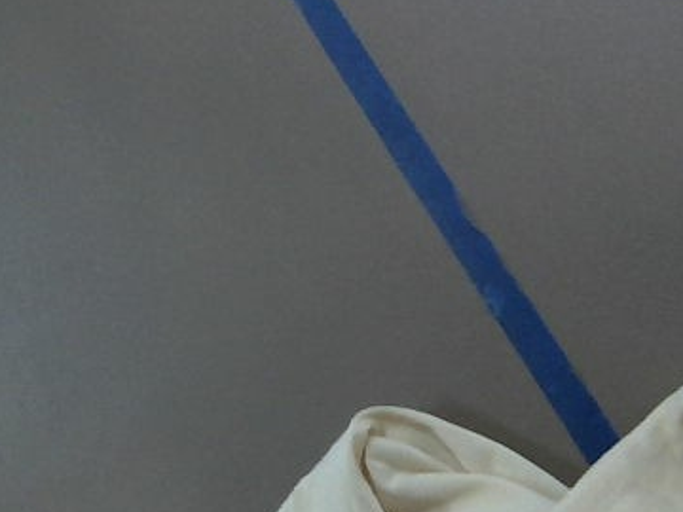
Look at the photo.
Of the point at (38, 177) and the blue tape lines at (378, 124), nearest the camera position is the blue tape lines at (378, 124).
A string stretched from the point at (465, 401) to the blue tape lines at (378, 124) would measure 3 inches.
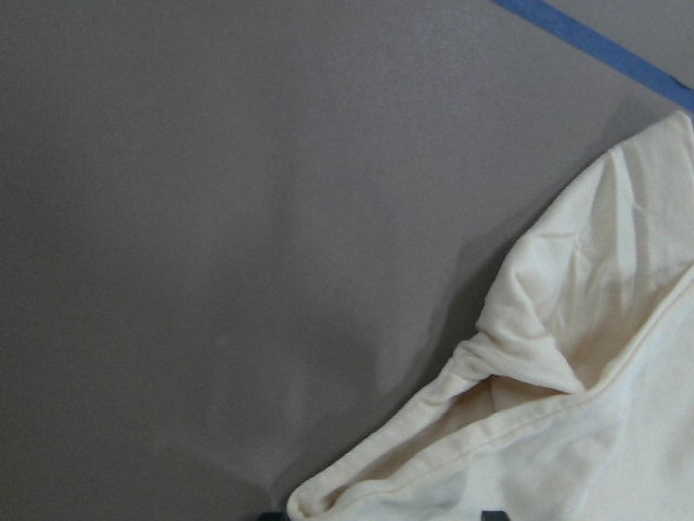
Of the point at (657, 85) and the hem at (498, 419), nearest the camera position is the hem at (498, 419).
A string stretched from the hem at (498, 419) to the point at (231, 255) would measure 4 inches.
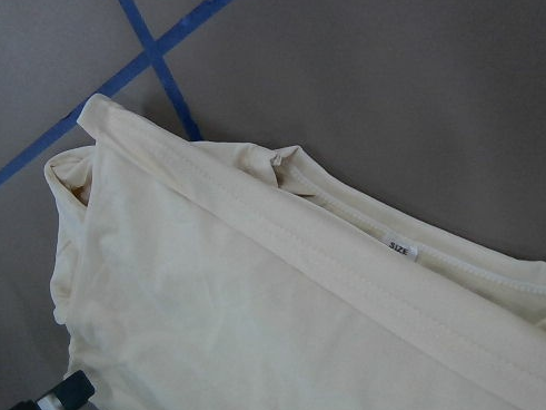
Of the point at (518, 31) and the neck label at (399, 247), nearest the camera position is the point at (518, 31).
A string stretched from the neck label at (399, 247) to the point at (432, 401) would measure 3 inches.
